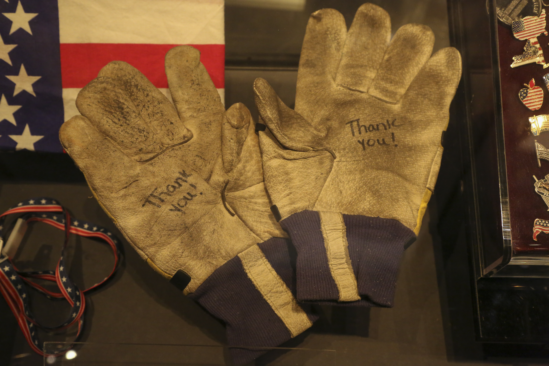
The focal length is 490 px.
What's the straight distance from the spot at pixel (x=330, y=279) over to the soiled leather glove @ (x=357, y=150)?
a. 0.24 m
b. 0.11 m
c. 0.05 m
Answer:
b
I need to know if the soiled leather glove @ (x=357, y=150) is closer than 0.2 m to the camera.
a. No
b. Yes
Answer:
a
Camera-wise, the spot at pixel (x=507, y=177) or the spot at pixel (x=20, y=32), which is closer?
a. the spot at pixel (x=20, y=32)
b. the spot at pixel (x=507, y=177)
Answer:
b
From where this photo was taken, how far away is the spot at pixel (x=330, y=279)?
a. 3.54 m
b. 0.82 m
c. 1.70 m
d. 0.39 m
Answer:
d
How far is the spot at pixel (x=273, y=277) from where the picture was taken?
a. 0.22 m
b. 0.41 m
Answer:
b
